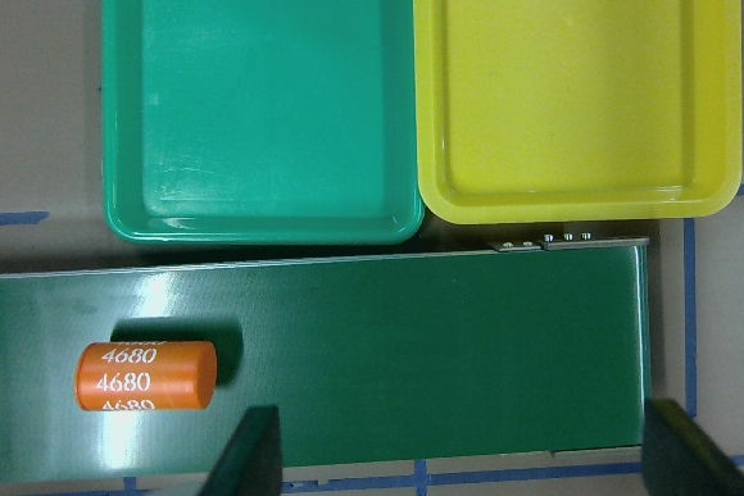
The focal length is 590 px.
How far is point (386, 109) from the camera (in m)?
0.50
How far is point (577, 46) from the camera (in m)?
0.51
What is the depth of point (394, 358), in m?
0.44
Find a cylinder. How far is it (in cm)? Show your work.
Position in the image: (121, 374)
Edge pixels: (145, 342), (146, 408)
Size in the image = sqrt((146 - 145)^2 + (408 - 342)^2) = 66 px
Actual size: about 4.5 cm
Distance = focal length * actual size / size in the image = 590 * 4.5 / 66 = 40.2 cm
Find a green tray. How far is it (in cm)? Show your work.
Position in the image: (258, 9)
Edge pixels: (104, 69), (412, 67)
Size in the image = sqrt((412 - 104)^2 + (69 - 67)^2) = 308 px
Actual size: about 24.4 cm
Distance = focal length * actual size / size in the image = 590 * 24.4 / 308 = 46.7 cm
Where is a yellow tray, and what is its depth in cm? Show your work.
Position in the image: (580, 14)
Edge pixels: (417, 58), (741, 55)
Size in the image = sqrt((741 - 417)^2 + (58 - 55)^2) = 324 px
Actual size: about 26.4 cm
Distance = focal length * actual size / size in the image = 590 * 26.4 / 324 = 48.1 cm
